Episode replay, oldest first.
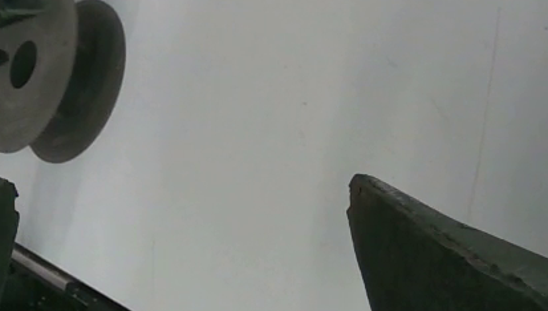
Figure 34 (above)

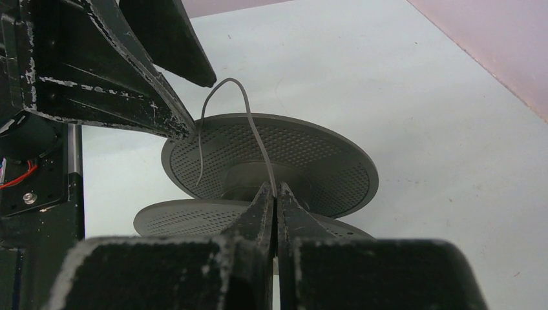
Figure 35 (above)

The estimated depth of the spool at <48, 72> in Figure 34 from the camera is 54.8 centimetres.
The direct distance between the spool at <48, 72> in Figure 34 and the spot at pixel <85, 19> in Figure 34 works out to 9.5 centimetres.
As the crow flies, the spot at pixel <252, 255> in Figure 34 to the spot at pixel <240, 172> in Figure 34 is 6.7 centimetres.
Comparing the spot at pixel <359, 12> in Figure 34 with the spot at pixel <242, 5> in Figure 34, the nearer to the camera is the spot at pixel <359, 12> in Figure 34.
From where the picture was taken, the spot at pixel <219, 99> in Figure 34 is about 49.2 centimetres away.
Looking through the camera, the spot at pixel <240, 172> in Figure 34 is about 46.5 centimetres away.
